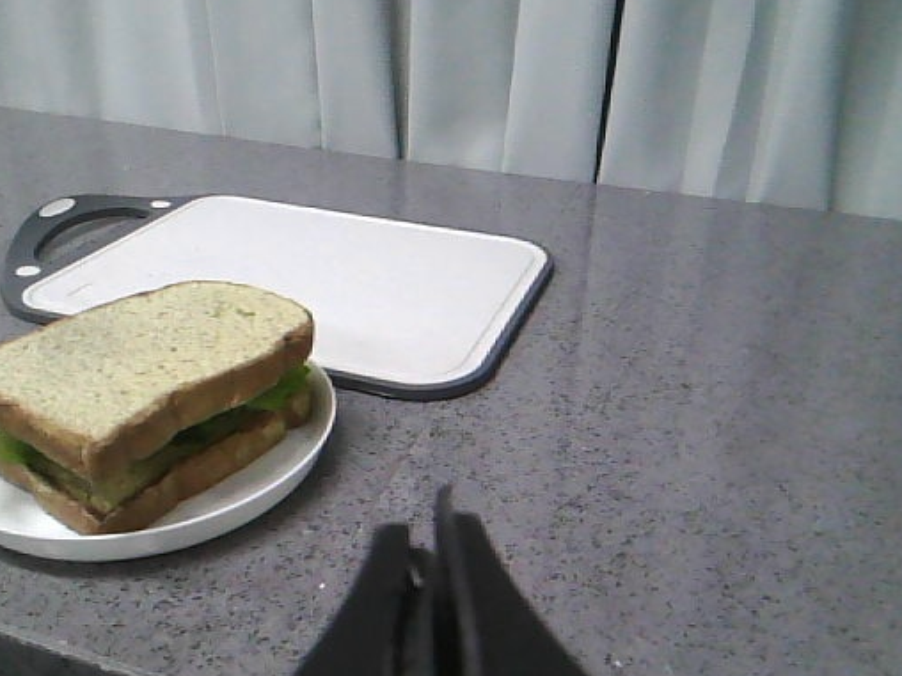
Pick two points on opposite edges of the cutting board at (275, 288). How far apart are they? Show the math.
Actual span ≈ 36.1 cm
Edge pixels: (10, 247), (517, 327)
Span in pixels = √((517 - 10)² + (327 - 247)²) = 513 px
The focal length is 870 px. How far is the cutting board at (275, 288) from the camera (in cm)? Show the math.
Depth = focal length · actual span / span in pixels = 870 · 36.1 / 513 = 61.2 cm
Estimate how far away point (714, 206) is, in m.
0.770
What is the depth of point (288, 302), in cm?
42.8
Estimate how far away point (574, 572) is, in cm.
35.7
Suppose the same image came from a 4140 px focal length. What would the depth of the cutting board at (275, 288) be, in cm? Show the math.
Depth = focal length · actual span / span in pixels = 4140 · 36.1 / 513 = 291.3 cm
